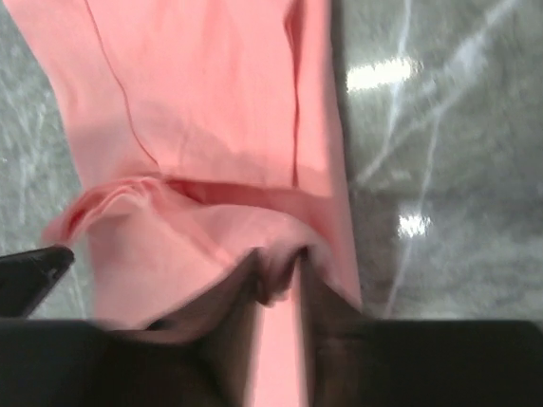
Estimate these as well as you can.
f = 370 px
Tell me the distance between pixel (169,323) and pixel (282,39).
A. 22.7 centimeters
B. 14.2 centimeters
B

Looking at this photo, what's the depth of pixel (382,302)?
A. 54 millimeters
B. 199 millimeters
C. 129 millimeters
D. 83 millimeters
B

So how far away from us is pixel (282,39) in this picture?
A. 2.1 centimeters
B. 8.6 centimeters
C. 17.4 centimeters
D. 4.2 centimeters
C

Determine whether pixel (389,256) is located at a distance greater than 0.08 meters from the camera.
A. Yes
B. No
A

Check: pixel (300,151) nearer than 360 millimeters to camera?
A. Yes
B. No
A

